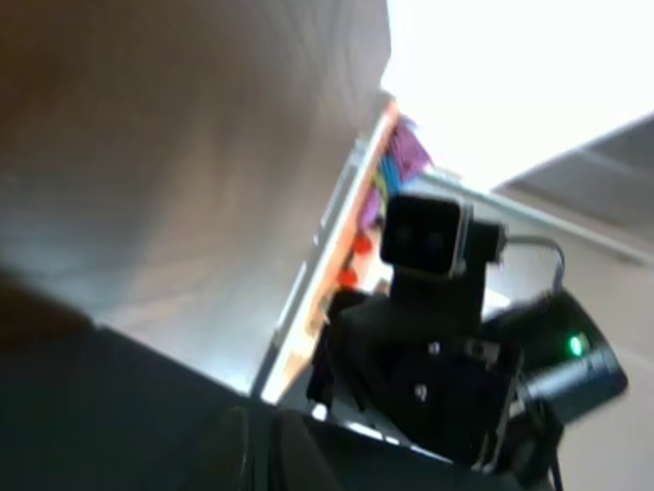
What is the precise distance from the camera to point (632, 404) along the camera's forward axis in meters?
2.978

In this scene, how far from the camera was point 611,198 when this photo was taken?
7.341ft

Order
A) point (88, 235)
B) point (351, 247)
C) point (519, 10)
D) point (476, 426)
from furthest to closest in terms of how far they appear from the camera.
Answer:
point (351, 247) > point (519, 10) > point (476, 426) > point (88, 235)

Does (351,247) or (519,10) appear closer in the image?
(519,10)

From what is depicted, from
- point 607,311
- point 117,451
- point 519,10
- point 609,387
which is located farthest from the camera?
point 607,311

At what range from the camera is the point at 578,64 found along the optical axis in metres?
0.643

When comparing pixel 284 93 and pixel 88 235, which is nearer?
pixel 88 235

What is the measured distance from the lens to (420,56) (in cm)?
84.5

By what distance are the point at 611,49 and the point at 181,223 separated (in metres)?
0.481

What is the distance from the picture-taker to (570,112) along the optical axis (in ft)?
2.605

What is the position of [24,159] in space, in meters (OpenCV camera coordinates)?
(-0.102, -0.029, 0.173)

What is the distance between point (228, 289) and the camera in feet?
1.716

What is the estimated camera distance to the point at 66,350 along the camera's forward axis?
0.233 meters

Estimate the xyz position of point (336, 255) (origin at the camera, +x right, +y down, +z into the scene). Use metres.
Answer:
(0.017, 0.024, 1.311)

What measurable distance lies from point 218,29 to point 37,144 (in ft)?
0.436

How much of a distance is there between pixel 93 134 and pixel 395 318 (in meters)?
0.161

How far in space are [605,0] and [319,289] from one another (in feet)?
2.966

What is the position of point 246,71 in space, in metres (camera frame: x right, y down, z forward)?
(-0.051, -0.109, 0.339)

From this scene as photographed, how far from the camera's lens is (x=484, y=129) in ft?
3.554

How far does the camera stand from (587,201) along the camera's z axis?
2347 millimetres

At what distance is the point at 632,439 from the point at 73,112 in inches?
134.07

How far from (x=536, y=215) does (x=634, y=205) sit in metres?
0.352
